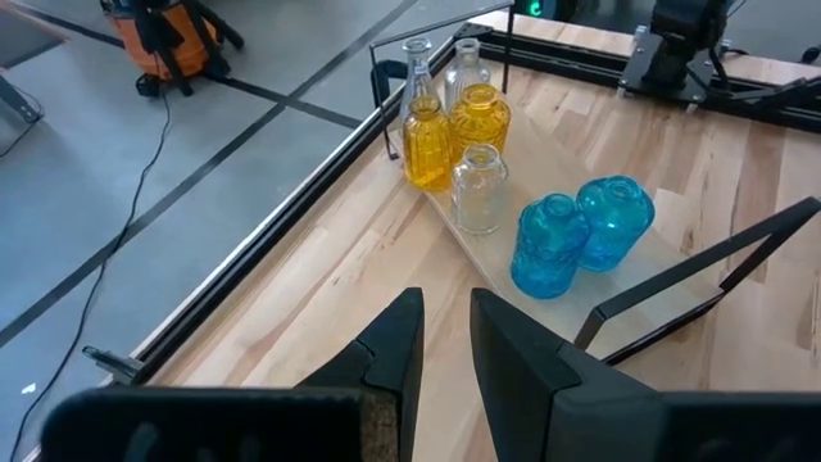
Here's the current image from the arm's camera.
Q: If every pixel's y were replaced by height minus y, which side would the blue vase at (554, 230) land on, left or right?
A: right
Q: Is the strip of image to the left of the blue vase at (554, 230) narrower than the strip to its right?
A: no
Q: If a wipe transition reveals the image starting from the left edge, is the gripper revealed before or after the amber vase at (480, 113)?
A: before
